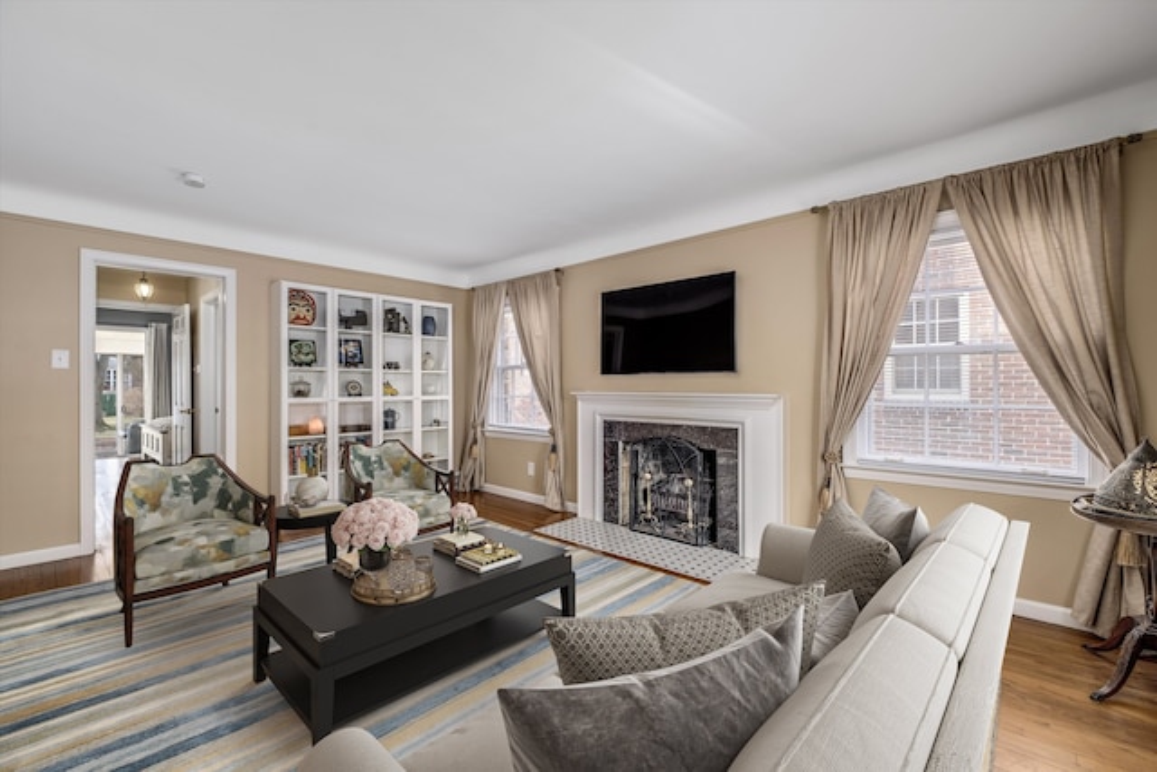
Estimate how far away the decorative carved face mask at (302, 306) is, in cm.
480.9
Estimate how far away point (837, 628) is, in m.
1.25
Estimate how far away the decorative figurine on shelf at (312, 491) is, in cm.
325.8
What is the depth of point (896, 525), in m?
1.87
